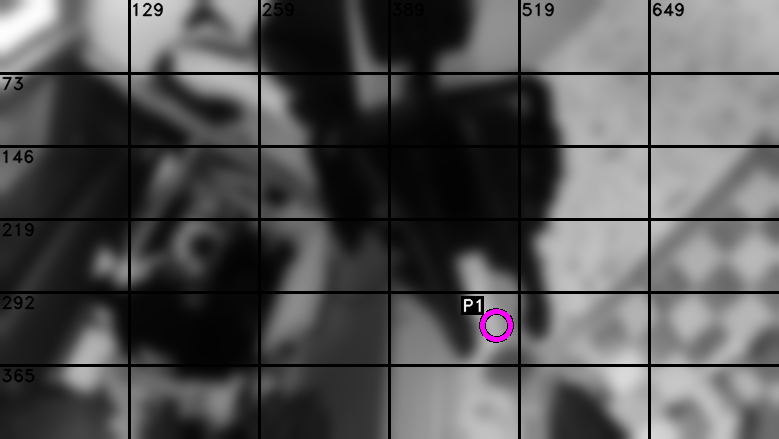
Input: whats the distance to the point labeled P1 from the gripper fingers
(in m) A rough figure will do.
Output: roughly 0.03 m
